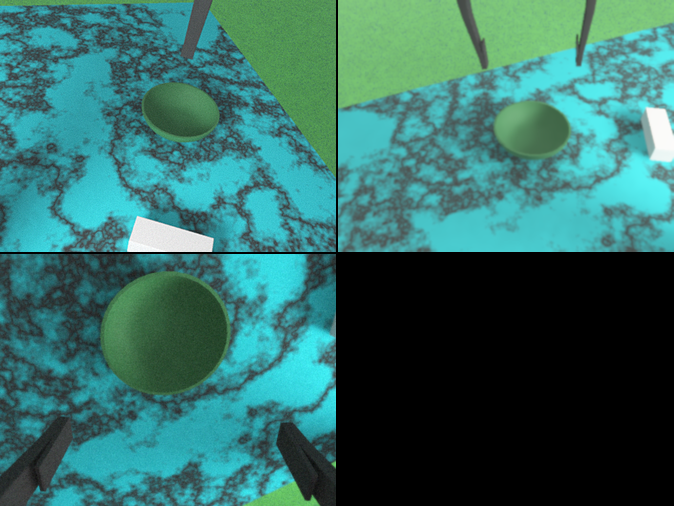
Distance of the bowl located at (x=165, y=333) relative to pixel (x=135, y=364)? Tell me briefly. Somewhere around 4.3 centimetres.
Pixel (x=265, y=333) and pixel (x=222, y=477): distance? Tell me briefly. Best guess: 20.8 centimetres.
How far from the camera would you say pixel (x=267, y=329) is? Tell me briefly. Around 28.7 centimetres.
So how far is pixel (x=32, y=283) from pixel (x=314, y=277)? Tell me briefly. ~26.2 centimetres
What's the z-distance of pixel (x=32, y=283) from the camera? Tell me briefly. About 23.8 centimetres.
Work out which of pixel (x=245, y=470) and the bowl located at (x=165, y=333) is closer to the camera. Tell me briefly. The bowl located at (x=165, y=333) is closest.
